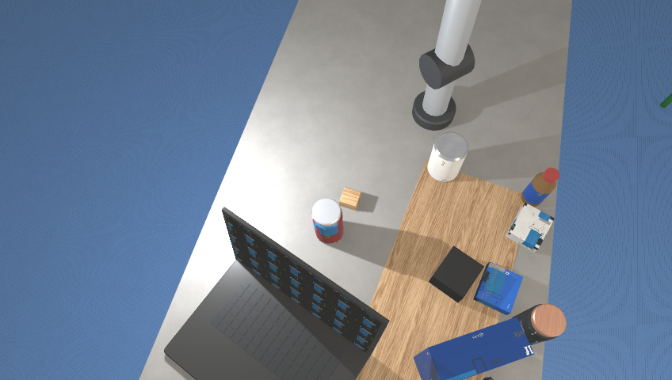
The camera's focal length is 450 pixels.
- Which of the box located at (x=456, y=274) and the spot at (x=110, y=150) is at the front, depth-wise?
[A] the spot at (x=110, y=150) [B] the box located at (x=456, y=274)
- [B] the box located at (x=456, y=274)
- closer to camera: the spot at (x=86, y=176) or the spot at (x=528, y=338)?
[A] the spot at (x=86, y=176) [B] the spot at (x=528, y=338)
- [B] the spot at (x=528, y=338)
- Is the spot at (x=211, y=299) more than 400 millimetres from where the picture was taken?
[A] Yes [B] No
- [A] Yes
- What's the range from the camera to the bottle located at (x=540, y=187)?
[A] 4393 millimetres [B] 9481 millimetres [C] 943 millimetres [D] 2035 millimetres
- [C] 943 millimetres
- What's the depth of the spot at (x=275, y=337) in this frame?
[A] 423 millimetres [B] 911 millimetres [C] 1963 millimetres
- [B] 911 millimetres
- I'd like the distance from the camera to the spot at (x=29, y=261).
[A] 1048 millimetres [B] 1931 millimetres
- [B] 1931 millimetres
